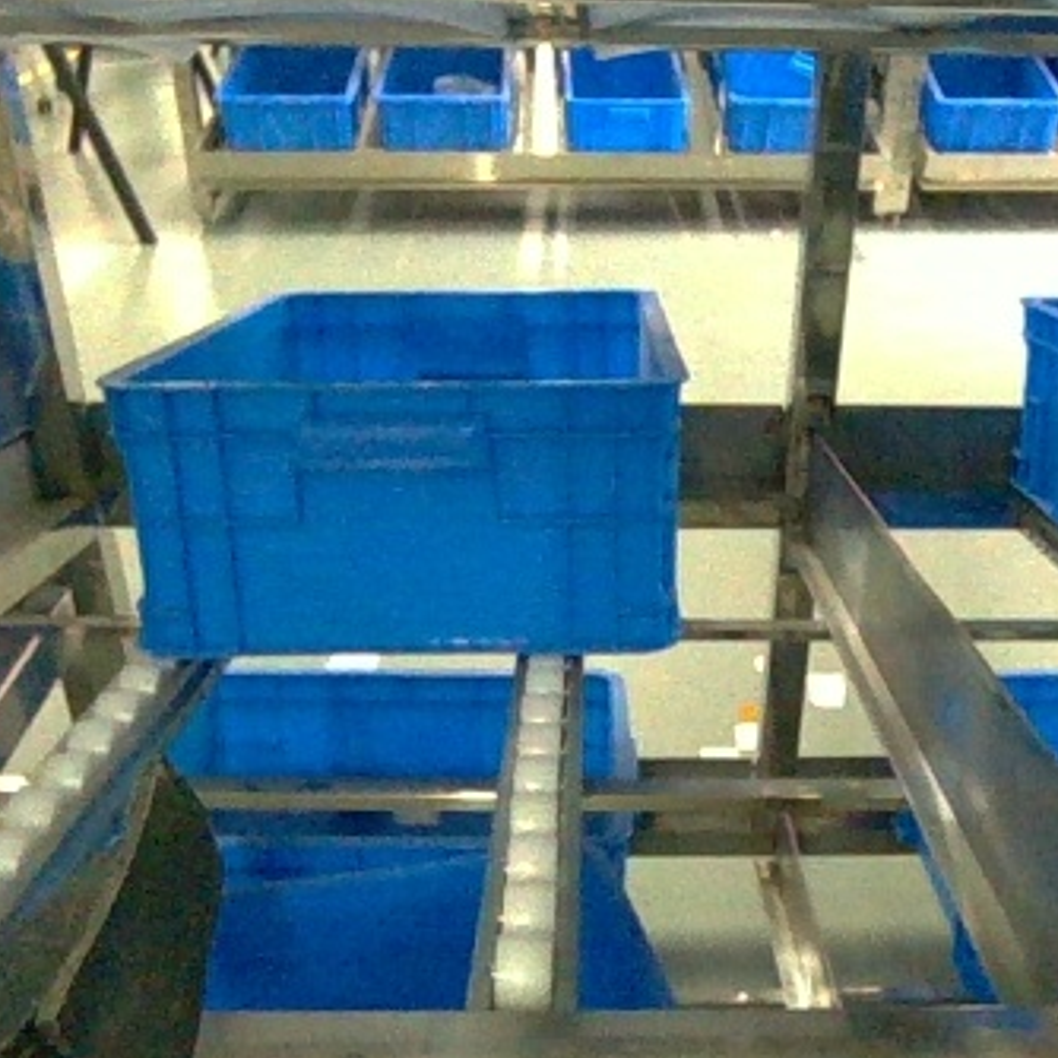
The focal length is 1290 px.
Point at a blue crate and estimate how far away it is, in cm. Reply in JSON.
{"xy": [369, 473], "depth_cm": 70.1}
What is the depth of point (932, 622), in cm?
70.0
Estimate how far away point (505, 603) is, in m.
0.735
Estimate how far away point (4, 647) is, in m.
1.136
